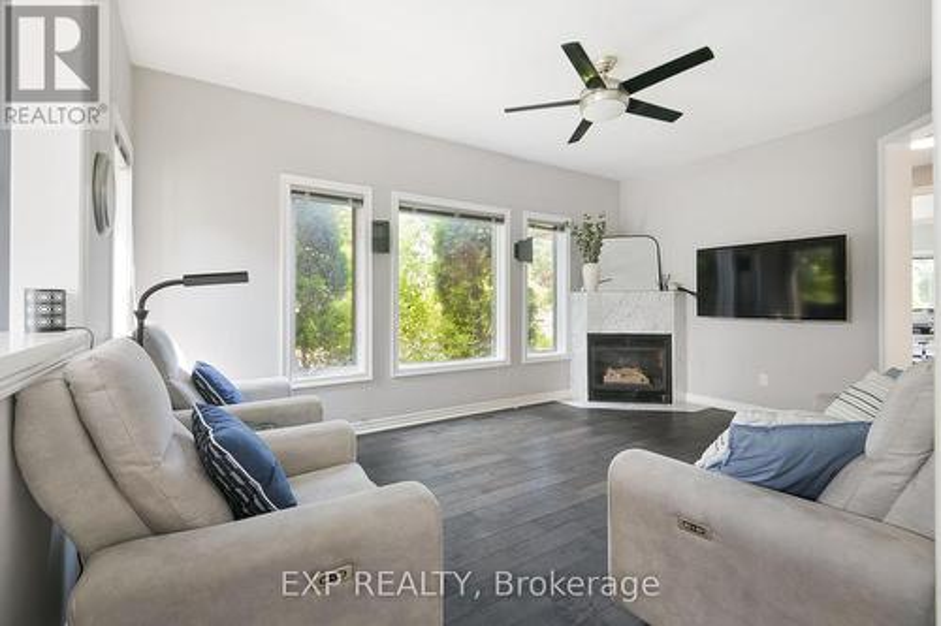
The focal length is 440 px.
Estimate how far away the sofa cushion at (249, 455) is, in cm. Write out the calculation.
Edge pixels: (199, 403), (270, 512)
Real size ≈ 36.2 cm
Size in pixels = √((270 - 199)² + (512 - 403)²) = 130 px
Depth = focal length × real size / size in pixels = 440 × 36.2 / 130 = 122.5 cm
